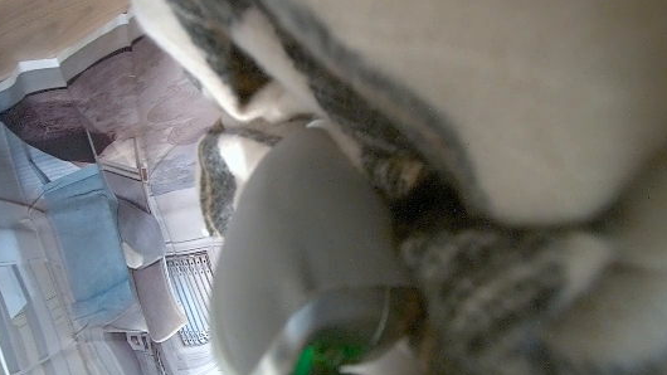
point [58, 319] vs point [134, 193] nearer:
point [134, 193]
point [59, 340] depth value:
736mm
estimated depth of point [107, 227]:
665mm
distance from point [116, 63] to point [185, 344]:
510mm
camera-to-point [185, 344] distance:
592mm
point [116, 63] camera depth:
520mm
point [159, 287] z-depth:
575mm
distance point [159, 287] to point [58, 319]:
393mm
